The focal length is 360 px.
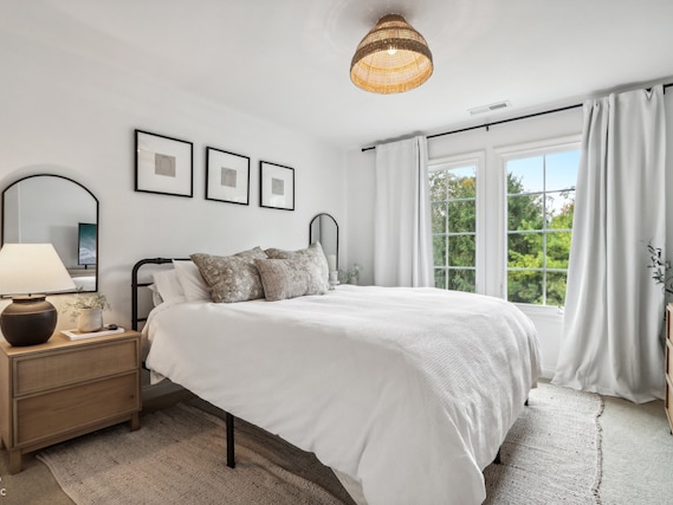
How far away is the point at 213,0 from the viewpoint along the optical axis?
6.27ft

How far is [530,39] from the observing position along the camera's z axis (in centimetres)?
231

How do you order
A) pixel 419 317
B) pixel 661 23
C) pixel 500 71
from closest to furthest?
pixel 419 317
pixel 661 23
pixel 500 71

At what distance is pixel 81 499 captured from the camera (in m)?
1.63

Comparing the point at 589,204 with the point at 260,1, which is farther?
the point at 589,204

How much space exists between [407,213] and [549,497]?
2.91 metres

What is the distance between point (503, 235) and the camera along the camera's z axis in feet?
12.0

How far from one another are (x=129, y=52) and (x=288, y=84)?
113cm

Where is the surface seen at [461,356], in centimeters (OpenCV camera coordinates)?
(53, 44, 154)

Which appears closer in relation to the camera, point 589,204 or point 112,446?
point 112,446

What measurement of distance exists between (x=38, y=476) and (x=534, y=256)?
4.03m

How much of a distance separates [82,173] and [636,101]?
4272 millimetres

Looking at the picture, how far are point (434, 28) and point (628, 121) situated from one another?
195 cm

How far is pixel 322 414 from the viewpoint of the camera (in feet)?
4.78

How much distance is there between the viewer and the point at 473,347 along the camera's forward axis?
5.47ft

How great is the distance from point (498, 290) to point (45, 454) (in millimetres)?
3743

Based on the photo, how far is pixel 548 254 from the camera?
3.48 metres

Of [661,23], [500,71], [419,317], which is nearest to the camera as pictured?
[419,317]

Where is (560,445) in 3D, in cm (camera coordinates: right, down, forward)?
(132, 114, 215)

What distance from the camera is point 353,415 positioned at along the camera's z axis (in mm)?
1363

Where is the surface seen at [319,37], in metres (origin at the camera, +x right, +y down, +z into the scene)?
(-0.11, -1.36, 2.27)

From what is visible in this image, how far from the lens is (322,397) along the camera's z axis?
4.82 feet

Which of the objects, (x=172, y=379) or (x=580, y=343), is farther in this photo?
(x=580, y=343)
